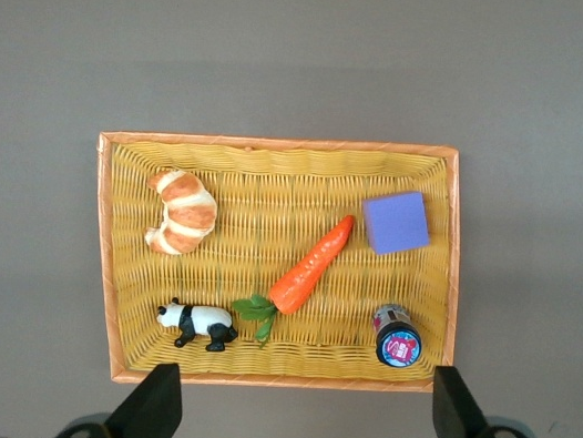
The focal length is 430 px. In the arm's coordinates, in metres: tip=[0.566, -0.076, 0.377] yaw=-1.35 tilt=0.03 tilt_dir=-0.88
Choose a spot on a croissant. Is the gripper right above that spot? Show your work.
Croissant: at (188, 204)
Going straight down, the gripper lands at: (318, 259)
Gap right in the picture ≈ -0.142 m
Gap up in the picture ≈ 0.069 m
Picture right, in the arm's axes = (cos(yaw), sin(yaw)) = (cos(-1.35), sin(-1.35)) = (0.219, -0.976)
Picture up, in the arm's axes = (-sin(yaw), cos(yaw)) = (0.976, 0.219)
Move = gap right · picture right + gap up · picture up = -0.142 · (0.219, -0.976) + 0.069 · (0.976, 0.219) = (0.036, 0.154) m
New position = tip + move = (0.566, -0.076) + (0.036, 0.154) = (0.602, 0.078) m
Length of the move = √(0.036² + 0.154²) = 0.158 m
Lined up (within 0.02 m)? 0.158 ≥ 0.02, so no
